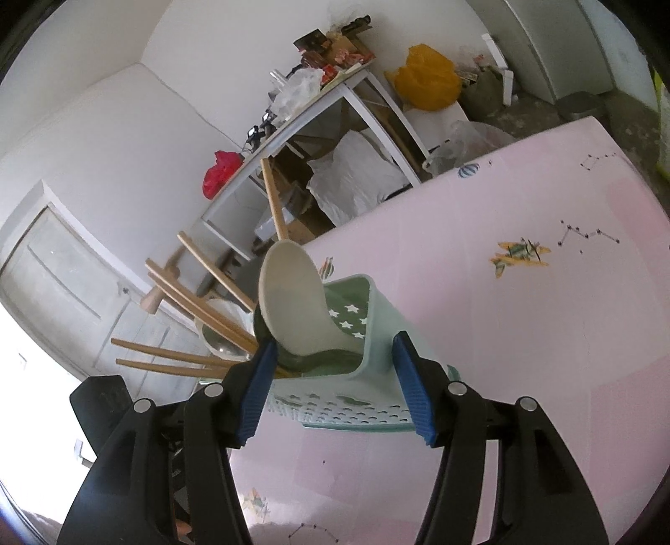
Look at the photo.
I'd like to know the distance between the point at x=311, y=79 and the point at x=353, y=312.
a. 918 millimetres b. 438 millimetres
a.
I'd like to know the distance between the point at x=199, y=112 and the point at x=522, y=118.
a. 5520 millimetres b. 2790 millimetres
b.
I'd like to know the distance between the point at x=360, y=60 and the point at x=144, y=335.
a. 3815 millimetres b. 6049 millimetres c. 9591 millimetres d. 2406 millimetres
d.
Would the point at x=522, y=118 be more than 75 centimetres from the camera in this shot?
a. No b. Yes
b.
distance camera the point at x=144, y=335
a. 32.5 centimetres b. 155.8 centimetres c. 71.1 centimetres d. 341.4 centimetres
b.
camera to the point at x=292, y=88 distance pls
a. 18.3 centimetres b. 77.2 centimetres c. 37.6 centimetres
b.
